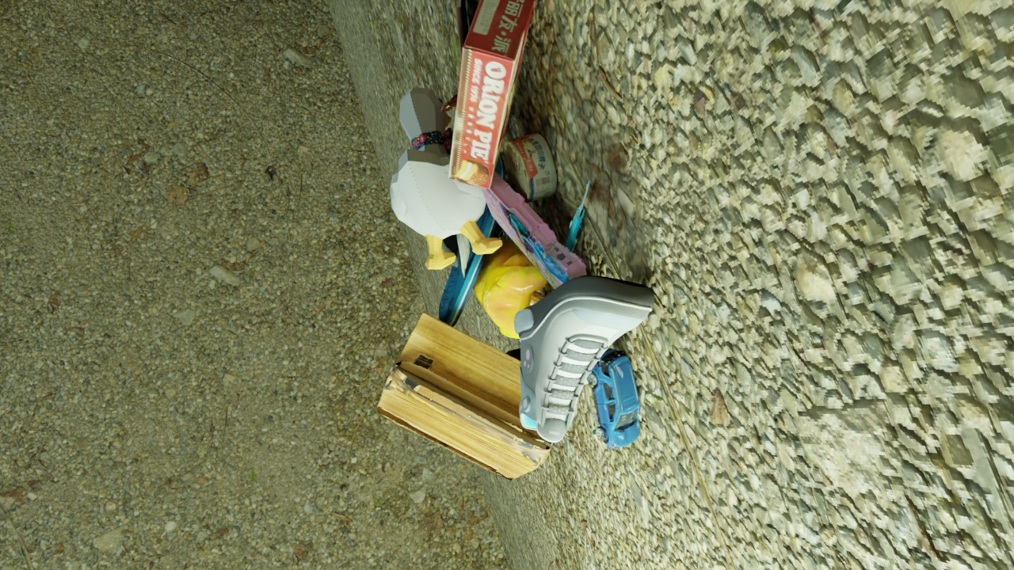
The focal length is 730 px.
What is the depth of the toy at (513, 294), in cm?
113.8
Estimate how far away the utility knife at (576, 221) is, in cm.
87.0
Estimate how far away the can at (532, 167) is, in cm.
94.4
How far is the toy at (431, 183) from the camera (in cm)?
104.5
